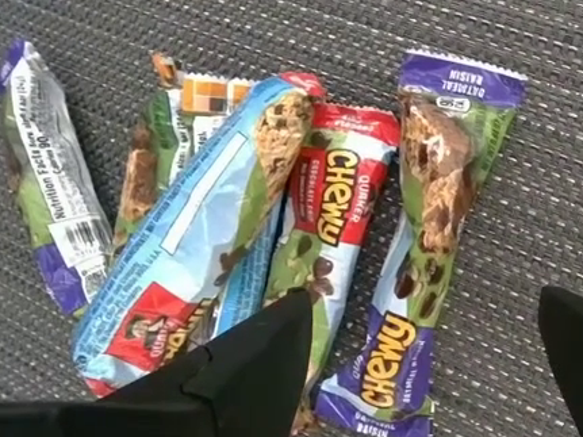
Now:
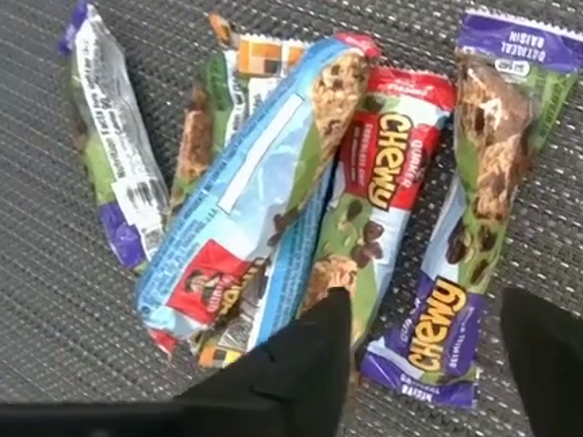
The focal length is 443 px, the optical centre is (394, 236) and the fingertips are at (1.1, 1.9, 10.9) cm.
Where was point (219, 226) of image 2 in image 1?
[163, 268]
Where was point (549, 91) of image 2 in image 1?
[489, 126]
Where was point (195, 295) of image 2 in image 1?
[137, 341]
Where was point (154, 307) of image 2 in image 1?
[92, 356]
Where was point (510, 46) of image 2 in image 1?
[451, 84]
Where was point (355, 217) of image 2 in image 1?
[304, 253]
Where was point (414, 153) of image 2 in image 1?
[362, 188]
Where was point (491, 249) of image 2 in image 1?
[439, 282]
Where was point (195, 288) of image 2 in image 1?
[137, 334]
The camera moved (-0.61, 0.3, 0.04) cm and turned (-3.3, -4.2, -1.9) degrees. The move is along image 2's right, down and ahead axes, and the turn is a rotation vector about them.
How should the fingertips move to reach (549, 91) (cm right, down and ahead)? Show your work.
In image 1: (489, 126)
Lens distortion: small
Corrected for the turn = (489, 126) rotated by (3.3, 4.2, 1.9) degrees = (530, 100)
Shift in x = 530 - 549 = -19 px
Pixels from centre = 530 - 394 = 136 px
Depth = (focal length · move right - pixels from centre · move ahead) / shift = (443 · (-0.61) - 136 · 0.04) / (-19) = (-270.23 - 5.44) / (-19) = -275.67 / (-19) = 14.5 cm
Right of the camera = (x - centre x) · depth / focal length = (549 - 394) · 14.5 / 443 = 5.1 cm
Down from the camera = (y - centre y) · depth / focal length = (91 - 236) · 14.5 / 443 = -4.7 cm
From the fingertips = (right, down, depth) - fingertips = (5.1, -4.7, 14.5) - (1.1, 1.9, 10.9) = (4.0, -6.6, 3.6) cm
Between the fingers? no
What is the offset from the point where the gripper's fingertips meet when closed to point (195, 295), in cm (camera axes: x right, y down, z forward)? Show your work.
In image 1: (137, 341)
Lens distortion: small, but the parallax is too slight for a reliable depth
Estimated depth ≈ 14.7 cm
Right of the camera = (x - centre x) · depth / focal length = (195 - 394) · 14.7 / 443 = -6.6 cm
Down from the camera = (y - centre y) · depth / focal length = (295 - 236) · 14.7 / 443 = 2.0 cm
From the fingertips = (right, down, depth) - fingertips = (-6.6, 2.0, 14.7) - (1.1, 1.9, 10.9) = (-7.7, 0.1, 3.8) cm
Between the fingers? no
